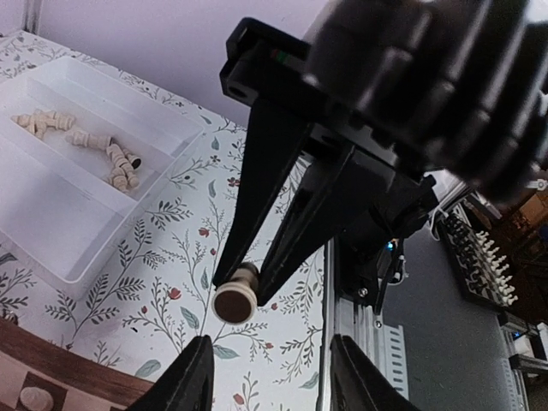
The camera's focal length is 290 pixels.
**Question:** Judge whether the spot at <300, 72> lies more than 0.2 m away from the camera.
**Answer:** No.

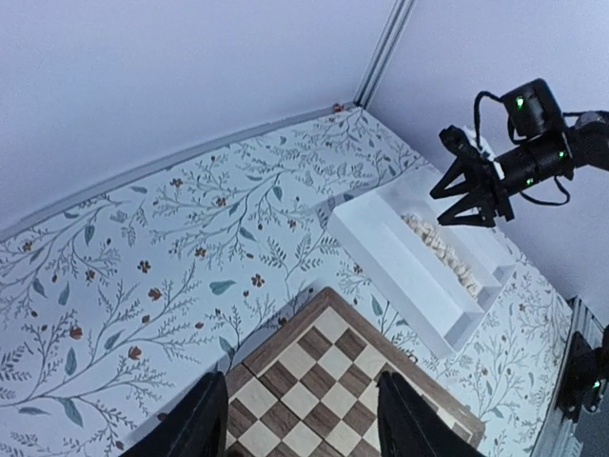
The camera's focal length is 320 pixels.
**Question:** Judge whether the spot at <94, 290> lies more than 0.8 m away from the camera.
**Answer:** No.

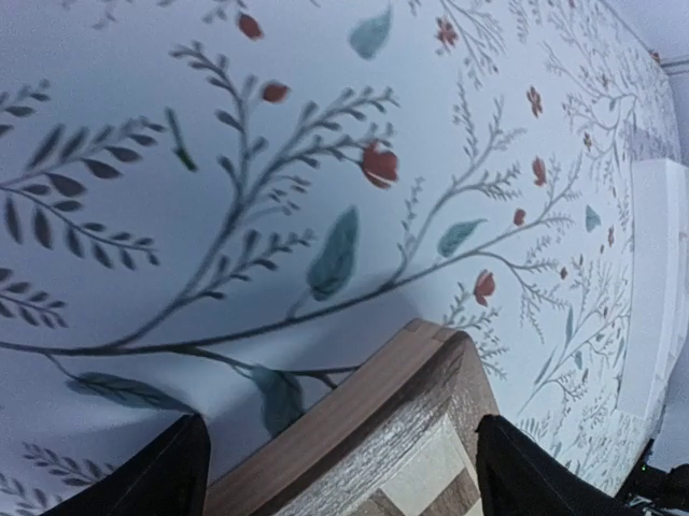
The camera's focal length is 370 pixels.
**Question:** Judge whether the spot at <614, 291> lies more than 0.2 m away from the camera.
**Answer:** Yes.

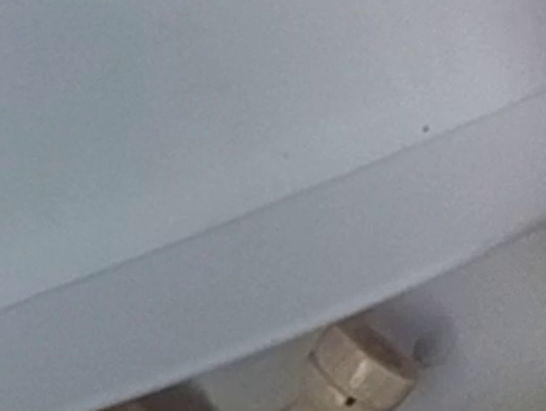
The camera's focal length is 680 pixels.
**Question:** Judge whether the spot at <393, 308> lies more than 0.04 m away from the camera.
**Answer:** Yes.

